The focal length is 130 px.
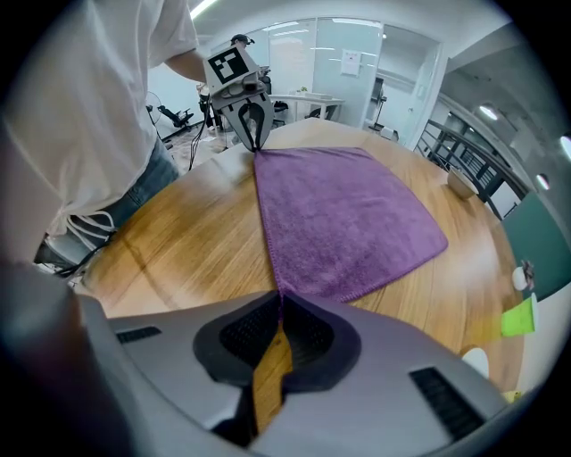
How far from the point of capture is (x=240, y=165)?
0.792 ft

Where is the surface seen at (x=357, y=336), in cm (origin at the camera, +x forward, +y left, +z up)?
(4.4, -3.1, -4.8)

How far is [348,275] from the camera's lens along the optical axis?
12.0 centimetres

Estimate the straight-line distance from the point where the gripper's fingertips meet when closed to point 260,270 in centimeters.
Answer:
2.8

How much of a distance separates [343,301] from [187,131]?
17.053ft

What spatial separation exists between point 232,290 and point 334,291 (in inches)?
3.73

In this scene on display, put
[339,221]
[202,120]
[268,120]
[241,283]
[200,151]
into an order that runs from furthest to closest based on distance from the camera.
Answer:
[202,120] > [200,151] > [268,120] > [339,221] > [241,283]

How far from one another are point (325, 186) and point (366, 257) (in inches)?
4.75

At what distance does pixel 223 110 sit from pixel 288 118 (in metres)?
3.057

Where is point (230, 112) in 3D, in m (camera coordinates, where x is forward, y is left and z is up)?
(0.194, 0.099, 0.208)

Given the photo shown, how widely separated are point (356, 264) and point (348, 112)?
2845 mm

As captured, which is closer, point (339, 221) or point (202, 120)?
point (339, 221)

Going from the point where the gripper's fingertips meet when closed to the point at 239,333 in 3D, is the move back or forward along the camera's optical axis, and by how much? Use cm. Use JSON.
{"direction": "back", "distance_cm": 4.9}

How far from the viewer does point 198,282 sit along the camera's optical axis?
0.117 metres

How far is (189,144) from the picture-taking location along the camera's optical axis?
2406 millimetres

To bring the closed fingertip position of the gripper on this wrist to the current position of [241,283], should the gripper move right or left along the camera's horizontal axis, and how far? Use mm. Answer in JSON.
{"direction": "left", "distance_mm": 34}

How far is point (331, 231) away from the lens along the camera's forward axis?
0.150 m

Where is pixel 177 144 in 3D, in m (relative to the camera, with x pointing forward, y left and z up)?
(2.559, 2.709, 2.071)

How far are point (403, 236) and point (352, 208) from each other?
80 mm

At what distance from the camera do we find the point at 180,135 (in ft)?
9.955

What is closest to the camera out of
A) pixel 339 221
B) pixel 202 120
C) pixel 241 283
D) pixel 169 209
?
pixel 241 283

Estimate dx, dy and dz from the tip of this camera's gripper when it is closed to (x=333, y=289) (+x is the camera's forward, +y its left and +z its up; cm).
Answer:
(0.6, -5.2, -0.6)

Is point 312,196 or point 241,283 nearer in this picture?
point 241,283

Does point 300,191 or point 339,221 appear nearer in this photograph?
point 339,221

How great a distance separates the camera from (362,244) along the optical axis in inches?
5.49

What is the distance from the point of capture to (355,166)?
9.37 inches

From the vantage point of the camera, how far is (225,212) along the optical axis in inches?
6.75
